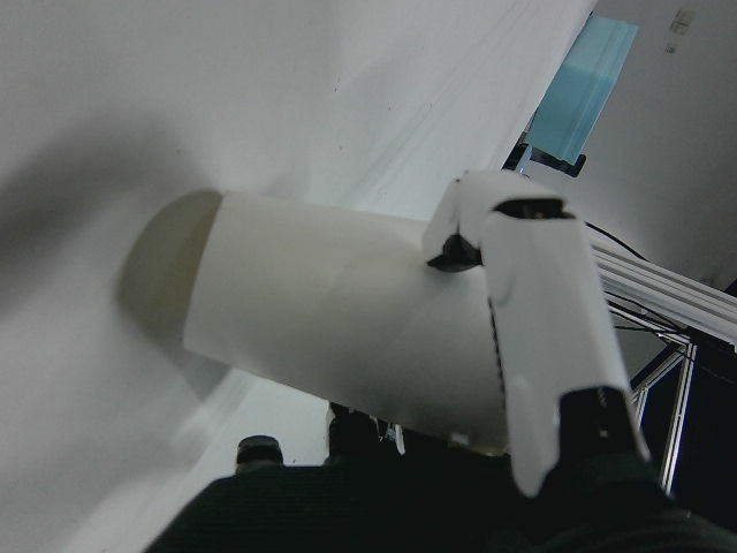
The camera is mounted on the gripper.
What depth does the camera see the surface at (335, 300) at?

Maybe 0.17 m.

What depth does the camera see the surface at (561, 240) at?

Maybe 0.09 m.

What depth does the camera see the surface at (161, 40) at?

Maybe 0.13 m.

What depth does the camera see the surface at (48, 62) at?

Maybe 0.11 m.

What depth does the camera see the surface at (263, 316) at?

Maybe 0.17 m.

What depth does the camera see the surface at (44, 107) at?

Maybe 0.11 m.

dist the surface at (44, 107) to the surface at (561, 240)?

My estimate is 0.11 m.

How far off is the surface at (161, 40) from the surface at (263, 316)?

Approximately 0.08 m.

